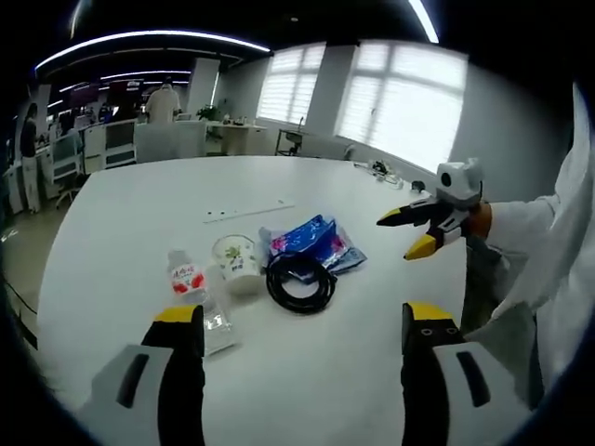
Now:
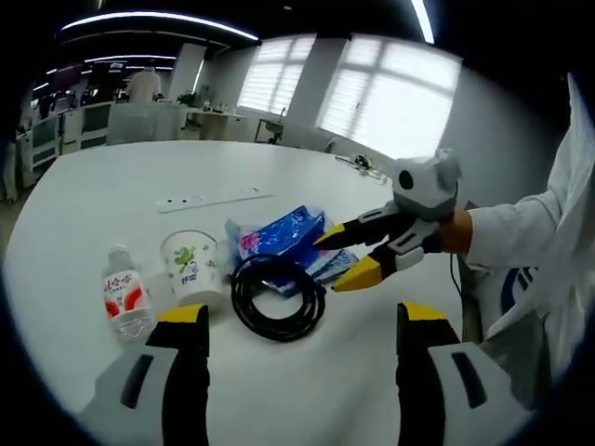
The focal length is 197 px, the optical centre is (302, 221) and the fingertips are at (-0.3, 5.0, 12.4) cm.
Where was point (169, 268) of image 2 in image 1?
[221, 261]
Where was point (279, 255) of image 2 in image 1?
[301, 252]
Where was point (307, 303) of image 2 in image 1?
[322, 287]
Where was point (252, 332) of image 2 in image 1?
[282, 307]
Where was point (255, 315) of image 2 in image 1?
[284, 295]
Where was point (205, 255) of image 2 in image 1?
[247, 252]
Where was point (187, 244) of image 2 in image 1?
[234, 244]
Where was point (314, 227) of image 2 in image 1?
[327, 231]
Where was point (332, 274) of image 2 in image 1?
[343, 267]
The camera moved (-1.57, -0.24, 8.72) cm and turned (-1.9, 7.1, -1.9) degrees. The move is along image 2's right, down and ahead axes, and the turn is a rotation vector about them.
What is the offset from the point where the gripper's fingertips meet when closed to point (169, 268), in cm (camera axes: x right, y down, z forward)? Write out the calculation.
In image 1: (221, 261)
Lens distortion: too large to triangulate
Depth by eye ~ 16.6 cm
Right of the camera ~ -13.9 cm
Down from the camera ~ 4.9 cm
From the fingertips = (right, down, depth) - fingertips = (-13.9, 4.9, 16.6) - (-0.3, 5.0, 12.4) = (-13.6, -0.1, 4.2) cm
Would the fingertips close on that exact spot? no
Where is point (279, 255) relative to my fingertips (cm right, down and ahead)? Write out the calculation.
In image 1: (301, 252)
Lens distortion: small
Corrected for the turn = (301, 252) rotated by (1.9, -7.1, 1.9) degrees = (276, 245)
Parallax in y = 245 - 255 = -10 px
Pixels from centre = 245 - 221 = 24 px
Depth = (focal length * move down - pixels from centre * move ahead) / parallax = (197 * (-0.24) - 24 * 8.72) / (-10) = (-47.28 - 209.28) / (-10) = -256.56 / (-10) = 25.7 cm
Right of the camera = (x - centre x) * depth / focal length = (279 - 302) * 25.7 / 197 = -3.0 cm
Down from the camera = (y - centre y) * depth / focal length = (255 - 221) * 25.7 / 197 = 4.4 cm
From the fingertips = (right, down, depth) - fingertips = (-3.0, 4.4, 25.7) - (-0.3, 5.0, 12.4) = (-2.7, -0.6, 13.3) cm
Would the fingertips close on that exact spot? no
